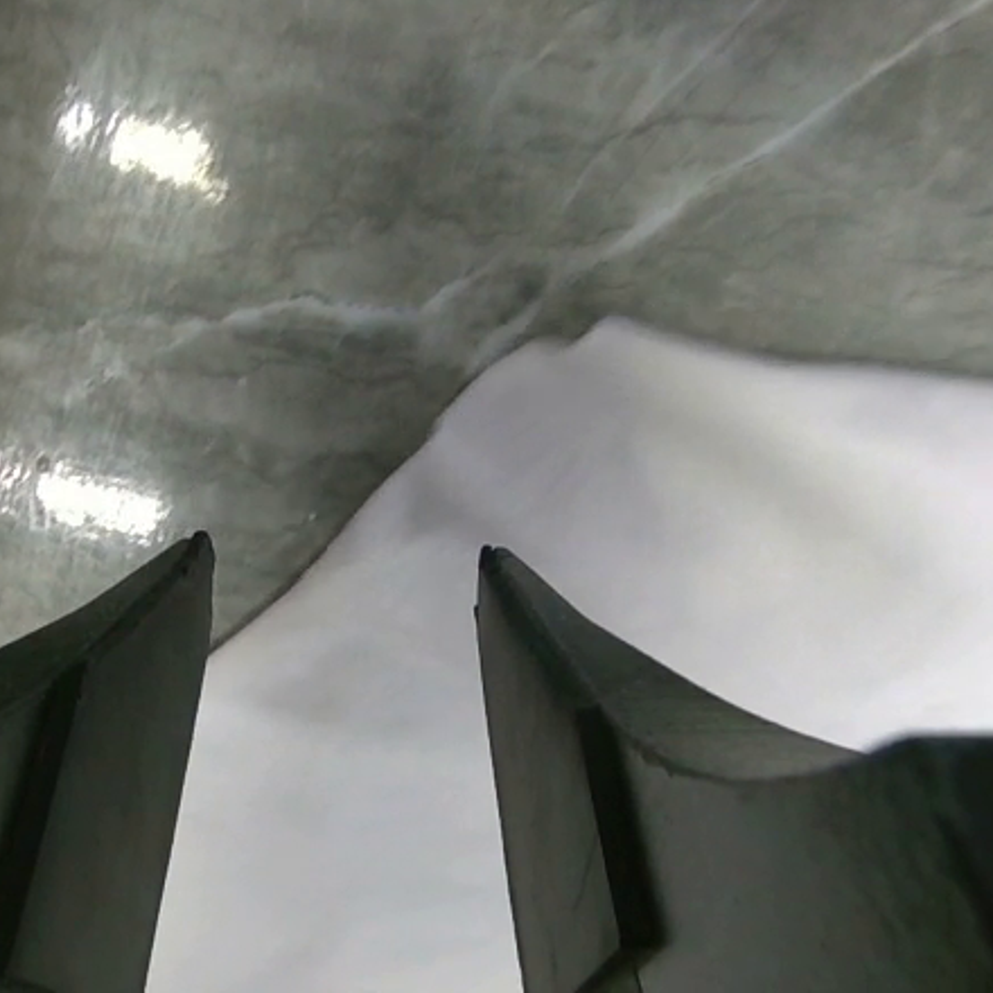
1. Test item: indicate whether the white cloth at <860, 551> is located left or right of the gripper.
right
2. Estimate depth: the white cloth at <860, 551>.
218mm
